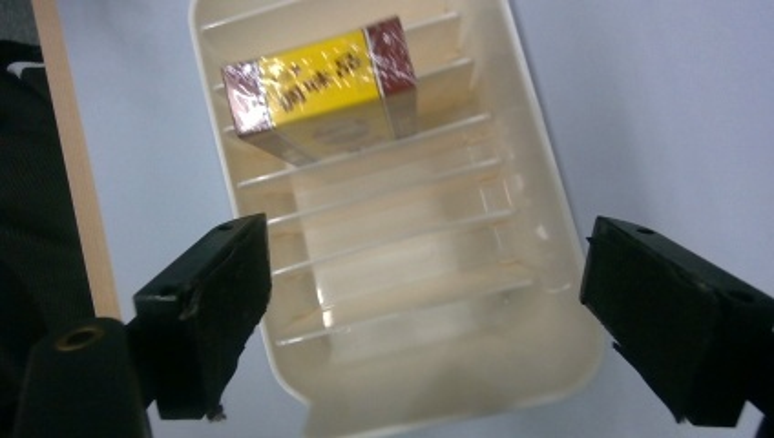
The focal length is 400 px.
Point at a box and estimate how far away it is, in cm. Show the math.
Location: (320, 95)
Edge pixels: (234, 124), (412, 72)
Size in the image = √((412 − 234)² + (124 − 72)²) = 185 px
True size ≈ 5.6 cm
Depth = focal length × true size ÷ size in the image = 400 × 5.6 ÷ 185 = 12.1 cm
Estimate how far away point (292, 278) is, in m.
0.23
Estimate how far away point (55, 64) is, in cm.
27.0
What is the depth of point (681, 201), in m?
0.23
